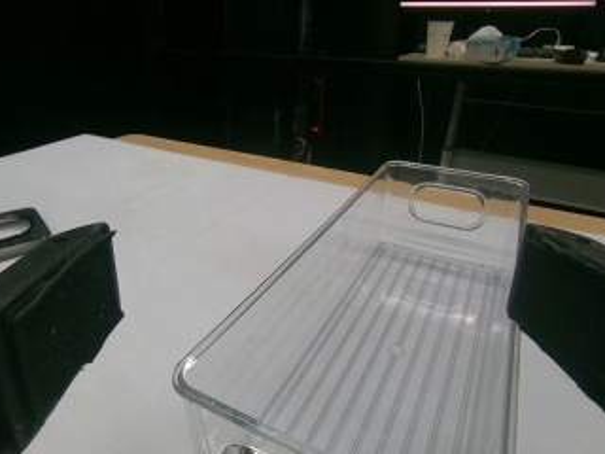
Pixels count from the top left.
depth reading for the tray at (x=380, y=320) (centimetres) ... 27.0
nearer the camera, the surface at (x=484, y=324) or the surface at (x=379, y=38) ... surface at (x=484, y=324)
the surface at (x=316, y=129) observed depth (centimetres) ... 226.4
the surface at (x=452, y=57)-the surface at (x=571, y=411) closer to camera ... surface at (x=571, y=411)
